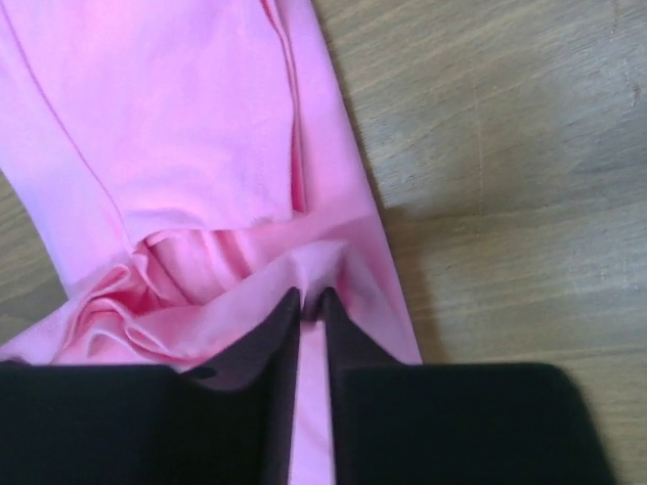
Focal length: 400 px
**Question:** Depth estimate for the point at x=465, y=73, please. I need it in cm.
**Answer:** roughly 15.0 cm

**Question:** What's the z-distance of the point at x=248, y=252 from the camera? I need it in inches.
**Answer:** roughly 7.9 in

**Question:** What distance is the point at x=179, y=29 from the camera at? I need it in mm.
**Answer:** roughly 186 mm

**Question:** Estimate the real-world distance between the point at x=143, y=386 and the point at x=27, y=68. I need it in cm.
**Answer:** roughly 26.9 cm

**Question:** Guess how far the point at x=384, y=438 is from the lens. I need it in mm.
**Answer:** roughly 30 mm

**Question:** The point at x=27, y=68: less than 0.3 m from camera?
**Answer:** yes

